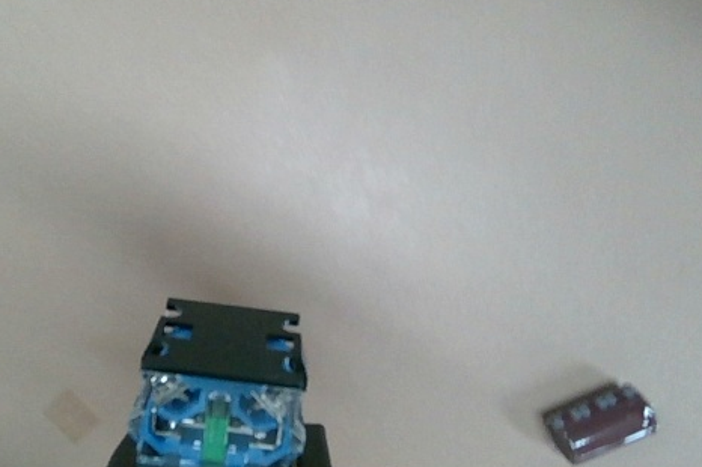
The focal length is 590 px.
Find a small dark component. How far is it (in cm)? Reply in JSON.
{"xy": [612, 416], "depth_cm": 33.1}
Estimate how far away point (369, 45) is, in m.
0.344
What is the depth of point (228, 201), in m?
0.353
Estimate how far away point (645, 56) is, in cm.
33.9
